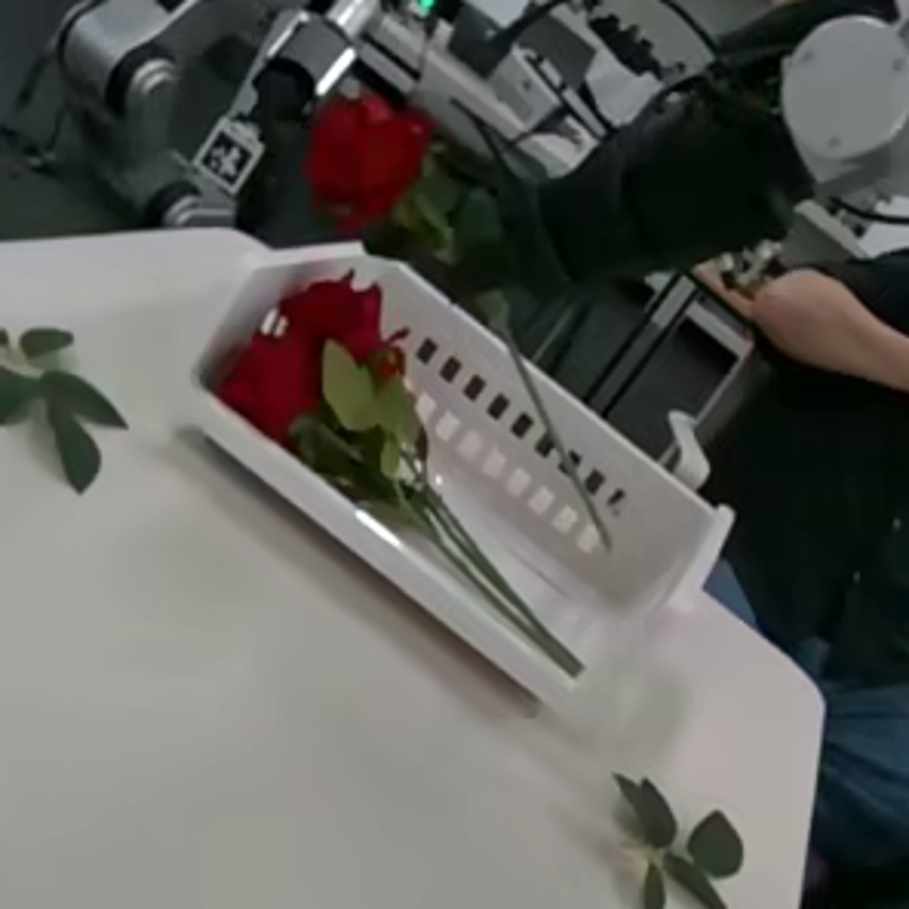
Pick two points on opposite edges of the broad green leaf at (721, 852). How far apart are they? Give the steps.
Real span ≈ 4.0 cm
Edge pixels: (696, 826), (739, 870)
Apparent span = √((739 - 696)² + (870 - 826)²) = 62 px
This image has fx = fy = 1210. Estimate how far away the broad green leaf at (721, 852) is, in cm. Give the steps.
Depth = focal length · real span / apparent span = 1210 · 4.0 / 62 = 78.1 cm
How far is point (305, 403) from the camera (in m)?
0.80
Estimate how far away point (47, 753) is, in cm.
52.8
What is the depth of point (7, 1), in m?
3.74
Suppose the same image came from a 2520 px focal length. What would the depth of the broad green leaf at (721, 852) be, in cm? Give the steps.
Depth = focal length · real span / apparent span = 2520 · 4.0 / 62 = 162.6 cm
